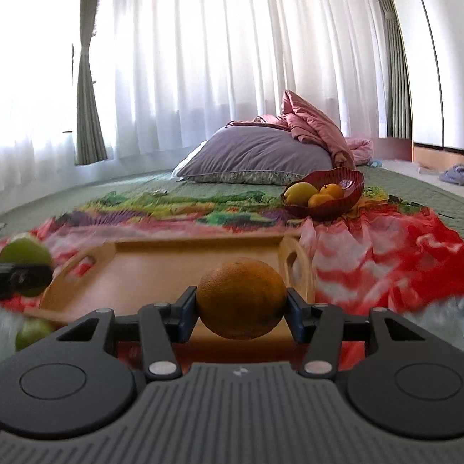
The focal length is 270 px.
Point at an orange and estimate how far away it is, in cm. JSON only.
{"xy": [241, 297], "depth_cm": 11.7}
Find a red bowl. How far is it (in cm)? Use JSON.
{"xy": [333, 211], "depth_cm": 56.6}
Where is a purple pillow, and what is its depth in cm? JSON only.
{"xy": [240, 154], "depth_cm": 107.5}
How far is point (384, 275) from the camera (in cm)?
32.6
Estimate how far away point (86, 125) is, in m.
1.54
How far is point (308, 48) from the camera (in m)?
1.47
